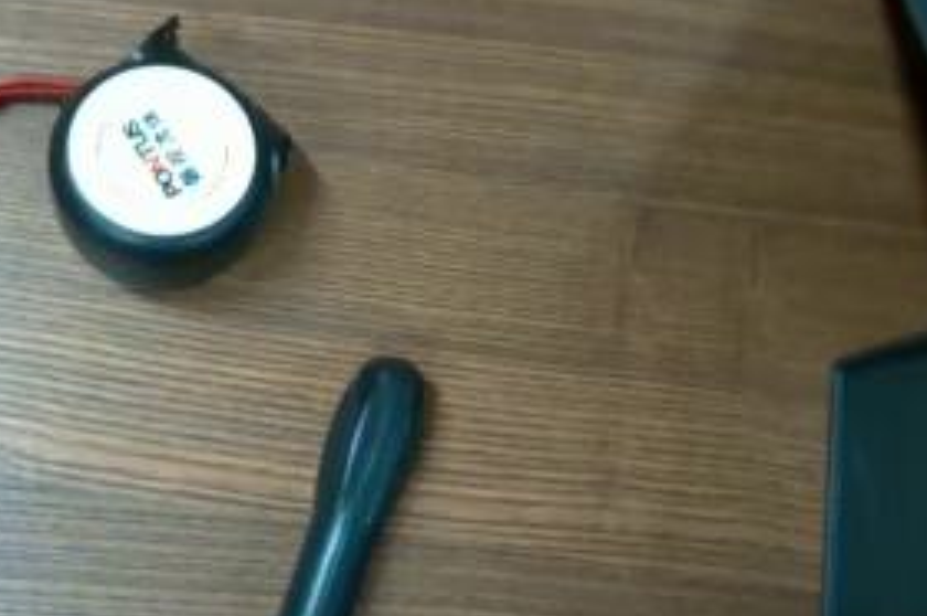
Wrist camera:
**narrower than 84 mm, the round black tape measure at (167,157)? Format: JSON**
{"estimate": true}

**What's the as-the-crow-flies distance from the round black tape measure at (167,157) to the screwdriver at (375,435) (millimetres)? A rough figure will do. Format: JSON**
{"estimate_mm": 85}

